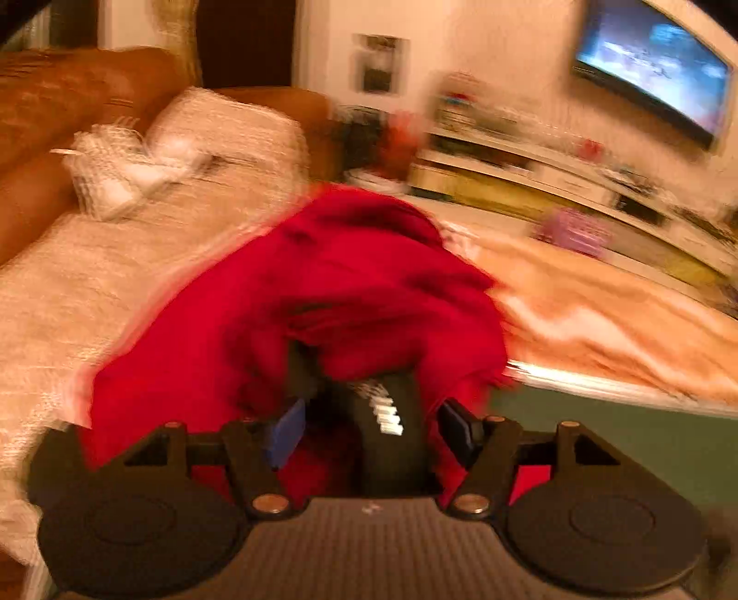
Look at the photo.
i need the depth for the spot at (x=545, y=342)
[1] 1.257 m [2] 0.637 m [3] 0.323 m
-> 3
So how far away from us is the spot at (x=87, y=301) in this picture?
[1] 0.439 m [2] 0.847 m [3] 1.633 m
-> 1
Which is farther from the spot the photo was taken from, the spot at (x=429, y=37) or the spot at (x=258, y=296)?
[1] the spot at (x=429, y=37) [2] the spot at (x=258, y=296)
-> 1
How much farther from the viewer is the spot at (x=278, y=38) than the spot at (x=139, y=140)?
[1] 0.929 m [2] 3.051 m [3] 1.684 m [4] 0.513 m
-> 1
